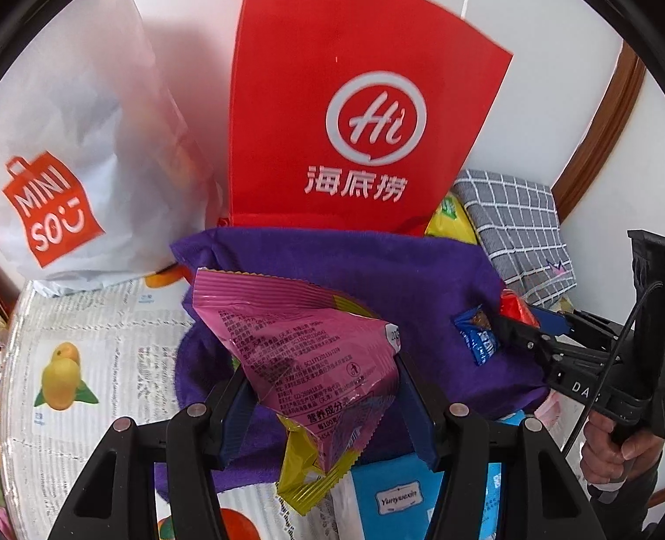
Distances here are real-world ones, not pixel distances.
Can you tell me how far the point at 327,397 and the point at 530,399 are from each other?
237 millimetres

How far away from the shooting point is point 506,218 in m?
0.36

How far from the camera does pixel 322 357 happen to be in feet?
0.30

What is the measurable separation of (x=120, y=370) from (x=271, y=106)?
0.24 m

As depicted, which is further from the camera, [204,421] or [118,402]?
[118,402]

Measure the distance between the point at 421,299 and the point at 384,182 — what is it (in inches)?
5.08

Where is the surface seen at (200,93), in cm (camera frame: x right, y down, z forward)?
(-13.5, -18.8, 21.1)

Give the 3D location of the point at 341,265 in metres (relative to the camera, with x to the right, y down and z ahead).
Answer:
(0.010, -0.005, 0.278)

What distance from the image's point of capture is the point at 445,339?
25.2 cm

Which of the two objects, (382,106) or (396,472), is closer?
(396,472)

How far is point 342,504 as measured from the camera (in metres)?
0.12

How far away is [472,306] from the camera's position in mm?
285

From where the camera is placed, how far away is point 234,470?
11.4 centimetres

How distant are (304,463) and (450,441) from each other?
0.06 m

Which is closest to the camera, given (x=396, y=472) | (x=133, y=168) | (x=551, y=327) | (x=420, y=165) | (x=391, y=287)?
(x=396, y=472)

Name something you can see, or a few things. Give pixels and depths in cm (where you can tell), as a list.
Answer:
- fruit-print table cover [91, 344]
- blue packet [402, 501]: 10.2 cm
- pink snack packet [306, 339]: 9.4 cm
- red paper bag [354, 130]: 19.2 cm
- white Miniso bag [69, 160]
- small blue snack [478, 335]: 24.7 cm

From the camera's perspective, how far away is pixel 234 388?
0.08 meters

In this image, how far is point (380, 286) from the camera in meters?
0.28
